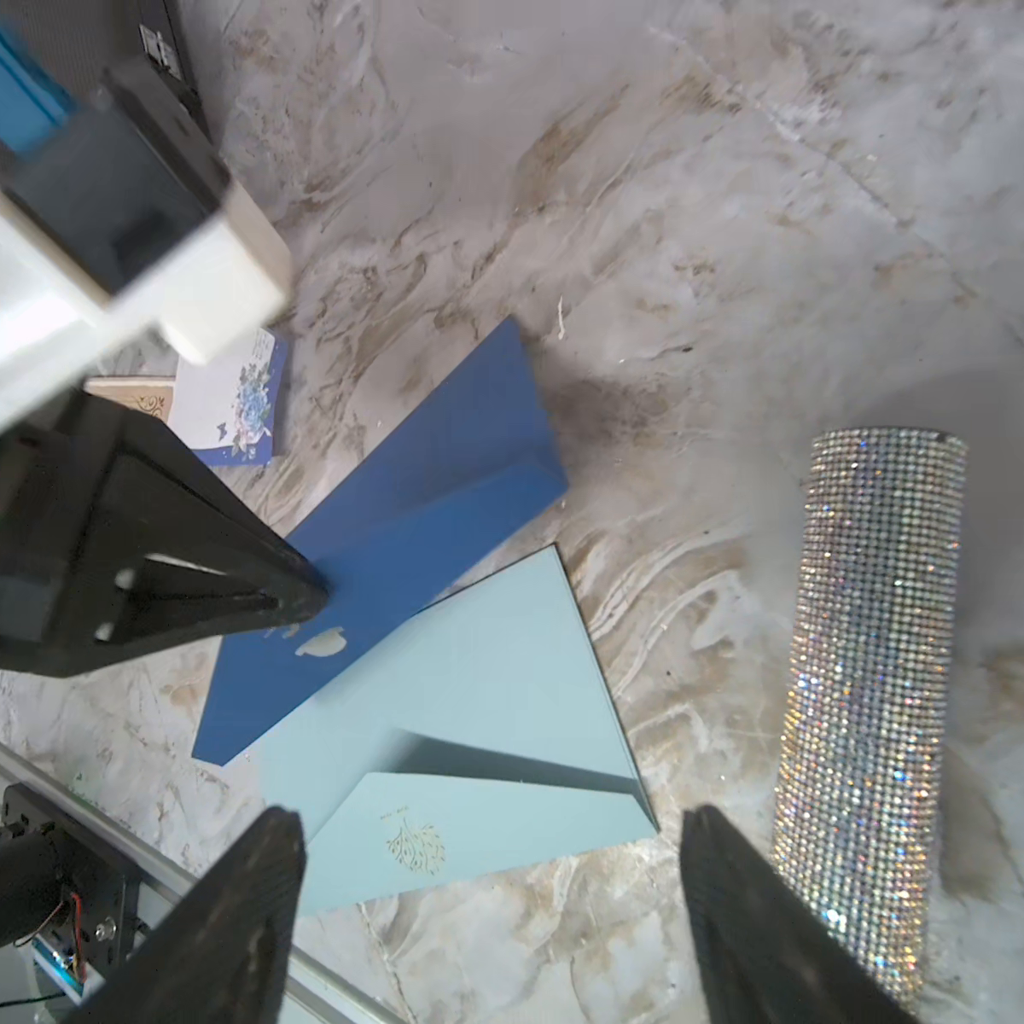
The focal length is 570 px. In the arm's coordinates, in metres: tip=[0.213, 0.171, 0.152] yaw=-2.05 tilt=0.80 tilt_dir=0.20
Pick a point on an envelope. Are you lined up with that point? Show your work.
Envelope: pixel (467, 673)
Going straight down, the gripper lands at: (701, 703)
Offset right in the picture ≈ -0.105 m
Offset up in the picture ≈ 0.002 m
Picture right, in the arm's axes = (cos(yaw), sin(yaw)) = (cos(-2.05), sin(-2.05)) = (-0.461, -0.887)
Picture up, in the arm's axes = (-sin(yaw), cos(yaw)) = (0.887, -0.461)
Move = offset right * picture right + offset up * picture up = -0.105 * (-0.461, -0.887) + 0.002 * (0.887, -0.461) = (0.050, 0.092) m
New position = tip + move = (0.213, 0.171) + (0.050, 0.092) = (0.263, 0.263) m
Distance to move = sqrt(0.050^2 + 0.092^2) = 0.105 m
Lined up (within 0.02 m)? 0.105 >= 0.02, so no
